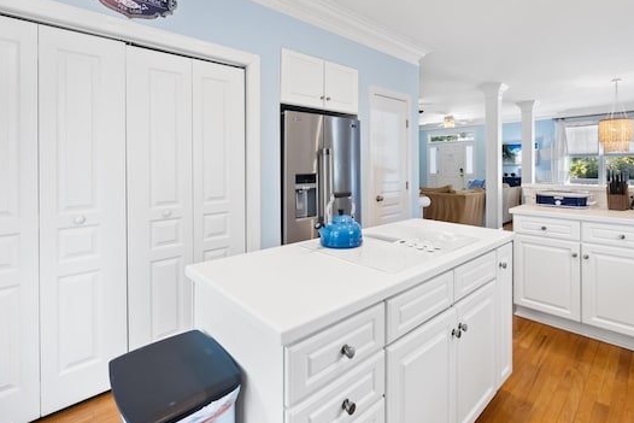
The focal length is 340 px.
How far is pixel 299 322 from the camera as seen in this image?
0.81 meters

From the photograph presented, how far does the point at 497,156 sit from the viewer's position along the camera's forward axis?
4.65m

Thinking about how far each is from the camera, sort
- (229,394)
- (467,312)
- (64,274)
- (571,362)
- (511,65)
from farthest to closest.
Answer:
1. (511,65)
2. (571,362)
3. (64,274)
4. (467,312)
5. (229,394)

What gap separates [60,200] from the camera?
173 centimetres

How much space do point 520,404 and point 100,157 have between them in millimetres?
2501

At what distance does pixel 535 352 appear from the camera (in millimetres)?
2228

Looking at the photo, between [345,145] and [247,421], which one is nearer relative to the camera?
[247,421]

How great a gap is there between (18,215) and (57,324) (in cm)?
56

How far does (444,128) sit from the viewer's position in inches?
370

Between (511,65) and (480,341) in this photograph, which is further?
(511,65)

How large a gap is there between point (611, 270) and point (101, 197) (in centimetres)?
315

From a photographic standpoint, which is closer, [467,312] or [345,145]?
[467,312]

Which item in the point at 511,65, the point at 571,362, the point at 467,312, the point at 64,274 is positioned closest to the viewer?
the point at 467,312

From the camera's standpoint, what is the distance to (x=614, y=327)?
2224 millimetres

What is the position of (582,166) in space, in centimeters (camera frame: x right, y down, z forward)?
(594, -100, 718)

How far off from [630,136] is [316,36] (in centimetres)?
466

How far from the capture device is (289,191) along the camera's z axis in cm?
244

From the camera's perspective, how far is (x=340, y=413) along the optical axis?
3.04 feet

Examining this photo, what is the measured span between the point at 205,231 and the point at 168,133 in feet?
2.03

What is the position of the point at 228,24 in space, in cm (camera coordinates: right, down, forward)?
(-54, -117, 210)

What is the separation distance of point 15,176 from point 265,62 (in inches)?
58.3

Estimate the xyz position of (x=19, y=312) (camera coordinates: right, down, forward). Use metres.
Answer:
(-1.35, 0.46, 1.68)

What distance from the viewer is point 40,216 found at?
168 centimetres
